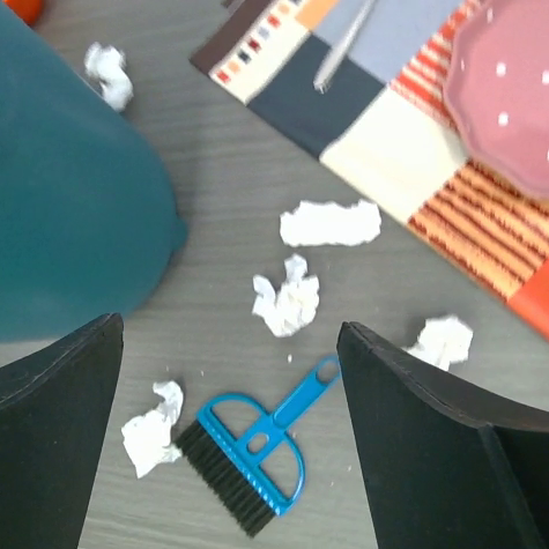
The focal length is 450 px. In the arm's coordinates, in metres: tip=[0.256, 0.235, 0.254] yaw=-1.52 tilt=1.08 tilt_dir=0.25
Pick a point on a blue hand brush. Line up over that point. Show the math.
Blue hand brush: at (252, 444)
Going straight down, the gripper lands at: (335, 345)
Offset right in the picture: about -0.071 m
Offset up in the picture: about -0.081 m
Picture right, in the arm's axes = (cos(yaw), sin(yaw)) = (cos(-1.52), sin(-1.52)) = (0.051, -0.999)
Picture up, in the arm's axes = (-sin(yaw), cos(yaw)) = (0.999, 0.051)
Move = offset right * picture right + offset up * picture up = -0.071 * (0.051, -0.999) + (-0.081) * (0.999, 0.051) = (-0.085, 0.067) m
New position = tip + move = (0.256, 0.235) + (-0.085, 0.067) = (0.171, 0.302) m
Length of the move = sqrt((-0.085)^2 + 0.067^2) = 0.108 m
Lined up before moving (within 0.02 m)? 0.108 >= 0.02, so no
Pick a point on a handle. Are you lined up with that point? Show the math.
Handle: at (298, 400)
Going straight down, the gripper lands at: (335, 345)
Offset right in the picture: about -0.030 m
Offset up in the picture: about -0.045 m
Picture right, in the arm's axes = (cos(yaw), sin(yaw)) = (cos(-1.52), sin(-1.52)) = (0.051, -0.999)
Picture up, in the arm's axes = (-sin(yaw), cos(yaw)) = (0.999, 0.051)
Move = offset right * picture right + offset up * picture up = -0.030 * (0.051, -0.999) + (-0.045) * (0.999, 0.051) = (-0.046, 0.028) m
New position = tip + move = (0.256, 0.235) + (-0.046, 0.028) = (0.210, 0.263) m
Length of the move = sqrt((-0.046)^2 + 0.028^2) = 0.054 m
Lined up (within 0.02 m)? 0.054 >= 0.02, so no
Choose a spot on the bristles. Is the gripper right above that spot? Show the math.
Bristles: at (227, 479)
Going straight down, the gripper lands at: (335, 345)
Offset right in the picture: about -0.092 m
Offset up in the picture: about -0.110 m
Picture right, in the arm's axes = (cos(yaw), sin(yaw)) = (cos(-1.52), sin(-1.52)) = (0.051, -0.999)
Picture up, in the arm's axes = (-sin(yaw), cos(yaw)) = (0.999, 0.051)
Move = offset right * picture right + offset up * picture up = -0.092 * (0.051, -0.999) + (-0.110) * (0.999, 0.051) = (-0.115, 0.086) m
New position = tip + move = (0.256, 0.235) + (-0.115, 0.086) = (0.141, 0.321) m
Length of the move = sqrt((-0.115)^2 + 0.086^2) = 0.144 m
Lined up (within 0.02 m)? 0.144 >= 0.02, so no
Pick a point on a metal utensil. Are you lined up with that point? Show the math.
Metal utensil: at (339, 52)
Going straight down, the gripper lands at: (335, 345)
Offset right in the picture: about 0.013 m
Offset up in the picture: about 0.255 m
Picture right, in the arm's axes = (cos(yaw), sin(yaw)) = (cos(-1.52), sin(-1.52)) = (0.051, -0.999)
Picture up, in the arm's axes = (-sin(yaw), cos(yaw)) = (0.999, 0.051)
Move = offset right * picture right + offset up * picture up = 0.013 * (0.051, -0.999) + 0.255 * (0.999, 0.051) = (0.255, 0.000) m
New position = tip + move = (0.256, 0.235) + (0.255, 0.000) = (0.511, 0.235) m
Length of the move = sqrt(0.255^2 + 0.000^2) = 0.255 m
Lined up (within 0.02 m)? 0.255 >= 0.02, so no
